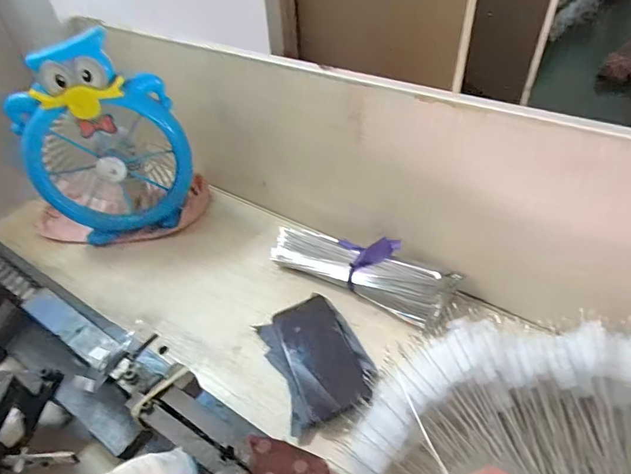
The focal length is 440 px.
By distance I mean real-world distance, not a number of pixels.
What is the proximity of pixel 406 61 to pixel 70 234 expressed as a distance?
1.815m

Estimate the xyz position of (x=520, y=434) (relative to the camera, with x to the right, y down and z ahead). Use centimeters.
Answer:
(20.3, 19.5, 42.9)

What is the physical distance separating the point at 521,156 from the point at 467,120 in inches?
2.72

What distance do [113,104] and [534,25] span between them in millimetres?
2099

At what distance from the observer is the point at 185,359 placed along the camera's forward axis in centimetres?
56.4

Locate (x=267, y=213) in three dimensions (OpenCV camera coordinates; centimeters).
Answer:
(-8.3, -4.1, 75.8)

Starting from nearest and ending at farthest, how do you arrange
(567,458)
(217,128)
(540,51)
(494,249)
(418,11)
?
(567,458), (494,249), (217,128), (418,11), (540,51)

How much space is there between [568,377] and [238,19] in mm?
1431

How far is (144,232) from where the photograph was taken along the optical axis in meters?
0.752

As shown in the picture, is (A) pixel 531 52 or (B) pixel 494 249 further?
(A) pixel 531 52

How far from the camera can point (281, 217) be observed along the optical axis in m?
0.751

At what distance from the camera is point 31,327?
591mm

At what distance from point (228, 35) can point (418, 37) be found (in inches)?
38.77

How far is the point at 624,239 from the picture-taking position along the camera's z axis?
0.436 m

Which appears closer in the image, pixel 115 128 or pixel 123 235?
pixel 115 128

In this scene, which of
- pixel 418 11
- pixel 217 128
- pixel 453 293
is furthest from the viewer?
pixel 418 11

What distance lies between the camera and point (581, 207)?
0.451 metres

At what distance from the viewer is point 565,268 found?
49.1 cm

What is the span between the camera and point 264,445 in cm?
38.8

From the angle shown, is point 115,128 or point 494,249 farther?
point 115,128

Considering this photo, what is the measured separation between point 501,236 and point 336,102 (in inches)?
10.33

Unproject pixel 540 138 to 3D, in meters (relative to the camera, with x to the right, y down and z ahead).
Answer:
(0.226, -0.099, 0.443)

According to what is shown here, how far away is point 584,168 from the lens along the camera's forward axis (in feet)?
1.411
